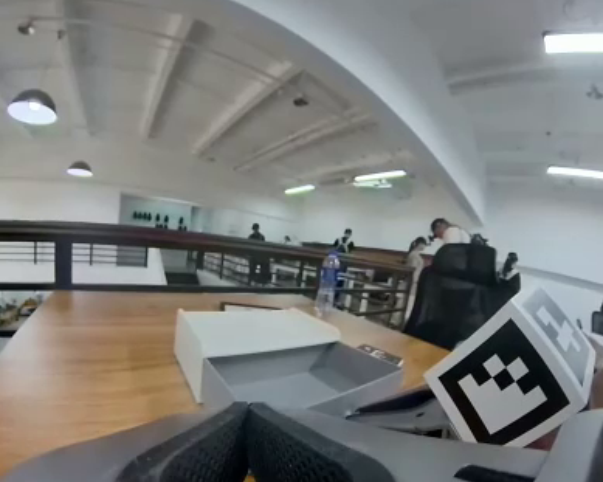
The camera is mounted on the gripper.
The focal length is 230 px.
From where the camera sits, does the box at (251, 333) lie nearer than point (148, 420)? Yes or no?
no
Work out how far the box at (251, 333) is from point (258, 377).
Close to 7 cm.
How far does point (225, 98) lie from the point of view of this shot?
Roughly 401 cm from the viewpoint.
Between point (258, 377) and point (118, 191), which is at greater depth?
Point (118, 191) is the farther one.
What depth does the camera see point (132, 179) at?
Somewhere near 475 cm.
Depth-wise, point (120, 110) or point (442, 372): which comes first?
Should be point (442, 372).
